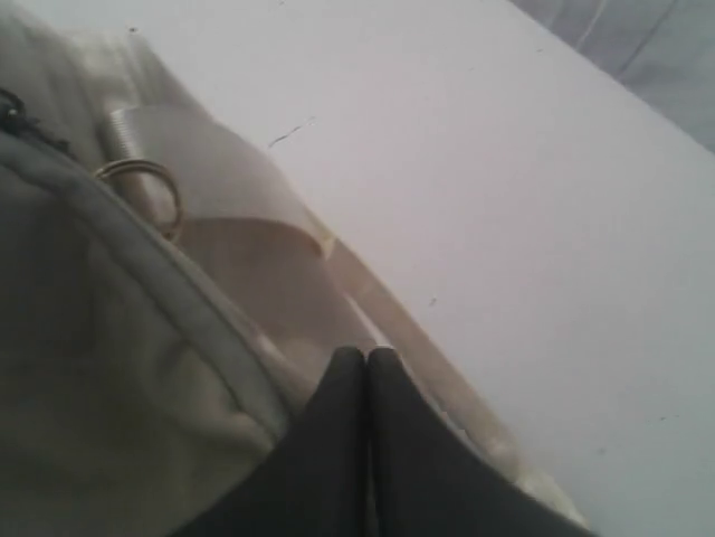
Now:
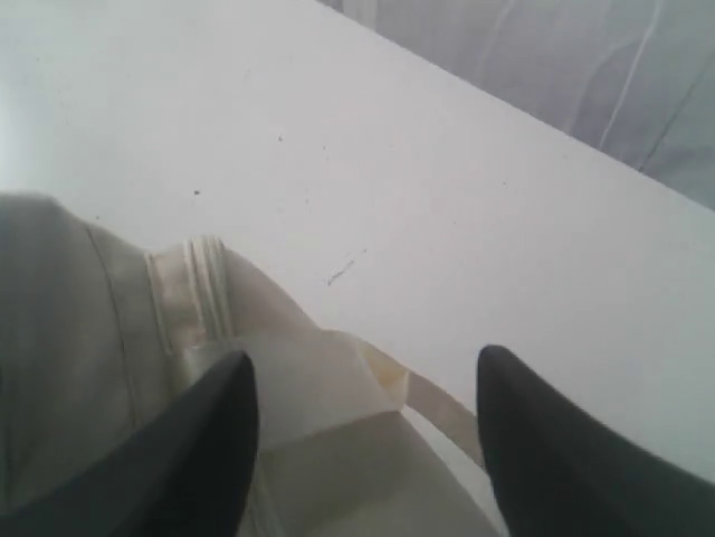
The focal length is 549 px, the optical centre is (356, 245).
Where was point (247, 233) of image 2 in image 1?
[188, 81]
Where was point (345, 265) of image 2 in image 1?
[290, 131]
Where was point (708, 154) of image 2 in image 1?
[679, 74]
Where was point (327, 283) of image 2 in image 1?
[268, 147]
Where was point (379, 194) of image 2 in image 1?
[337, 62]
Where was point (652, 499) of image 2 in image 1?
on the gripper
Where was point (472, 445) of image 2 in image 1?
[389, 320]
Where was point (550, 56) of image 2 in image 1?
out of view
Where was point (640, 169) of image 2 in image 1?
[610, 82]
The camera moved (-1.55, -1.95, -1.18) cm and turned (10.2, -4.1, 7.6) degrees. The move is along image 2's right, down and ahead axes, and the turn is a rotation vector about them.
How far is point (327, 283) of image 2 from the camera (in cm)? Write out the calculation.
Match in image 1: (268, 147)
Lens distortion: small
With the camera's turn undone = (268, 147) rotated by (-10.2, 4.1, -7.6) degrees = (303, 256)
Disparity in y = 256 - 283 = -27 px
Pixels from centre = 256 - 245 = 11 px
Depth = (focal length * move down - pixels from centre * move ahead) / disparity = (549 * (-1.95) - 11 * (-1.18)) / (-27) = (-1070.55 - (-12.98)) / (-27) = -1057.57 / (-27) = 39.2 cm
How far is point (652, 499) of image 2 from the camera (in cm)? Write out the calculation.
Match in image 1: it moves with the camera, so can't triangulate
Depth ≈ 6.4 cm
